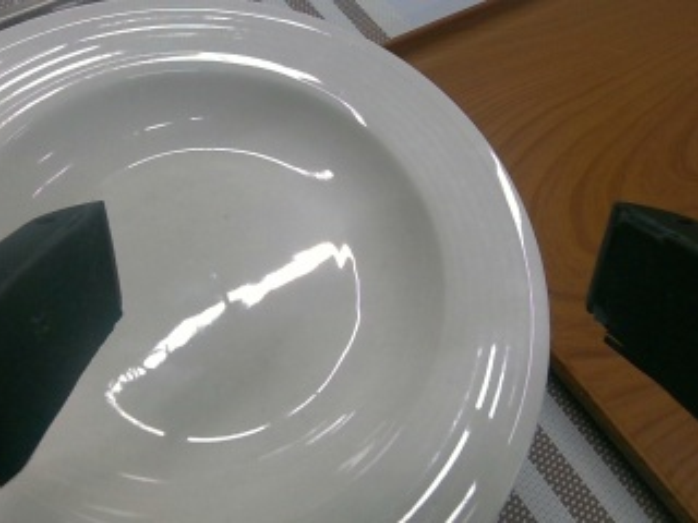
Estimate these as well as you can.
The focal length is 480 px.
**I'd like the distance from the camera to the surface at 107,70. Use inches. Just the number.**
6.5

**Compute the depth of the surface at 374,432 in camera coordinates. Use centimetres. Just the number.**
14.2

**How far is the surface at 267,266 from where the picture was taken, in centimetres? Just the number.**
16.9

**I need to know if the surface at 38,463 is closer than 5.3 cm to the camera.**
no

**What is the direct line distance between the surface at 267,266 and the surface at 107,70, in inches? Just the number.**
3.6

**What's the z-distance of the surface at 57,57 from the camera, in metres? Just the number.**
0.159

